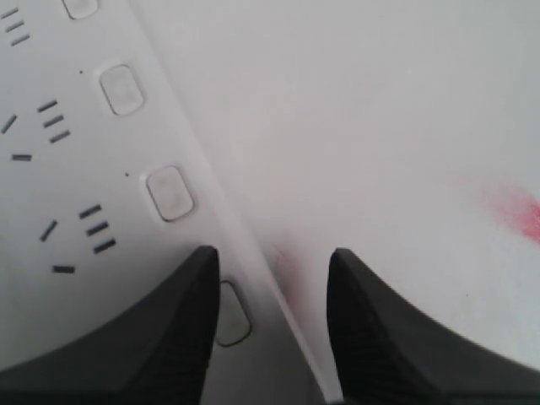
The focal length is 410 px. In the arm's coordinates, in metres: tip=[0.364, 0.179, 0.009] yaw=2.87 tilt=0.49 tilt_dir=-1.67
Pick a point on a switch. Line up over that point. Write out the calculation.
Switch: at (233, 313)
Where the gripper would land: (275, 297)
Gap right in the image ≈ -0.012 m
Gap up in the image ≈ -0.004 m
Image right, in the arm's axes = (cos(yaw), sin(yaw)) = (cos(2.87), sin(2.87)) = (-0.963, 0.268)
Image up, in the arm's axes = (-sin(yaw), cos(yaw)) = (-0.268, -0.963)
Move = gap right × image right + gap up × image up = -0.012 × (-0.963, 0.268) + (-0.004) × (-0.268, -0.963) = (0.013, 0.001) m
Target = tip + move = (0.364, 0.179) + (0.013, 0.001) = (0.377, 0.180) m
Length of the move = √(0.013² + 0.001²) = 0.013 m
Lined up already (within 0.02 m)? 0.013 < 0.02, so yes
